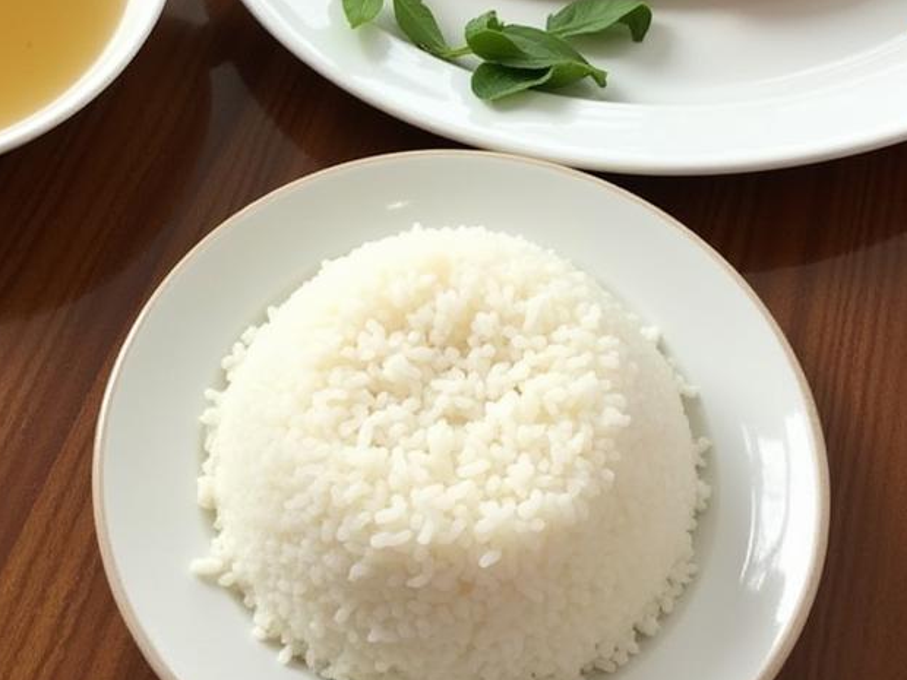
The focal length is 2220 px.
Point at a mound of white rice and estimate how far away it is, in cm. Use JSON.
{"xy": [451, 476], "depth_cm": 57.9}
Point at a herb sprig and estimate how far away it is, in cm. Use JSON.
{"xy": [483, 31], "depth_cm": 68.7}
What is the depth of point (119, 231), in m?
0.684
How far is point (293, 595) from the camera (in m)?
0.581
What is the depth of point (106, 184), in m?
0.694
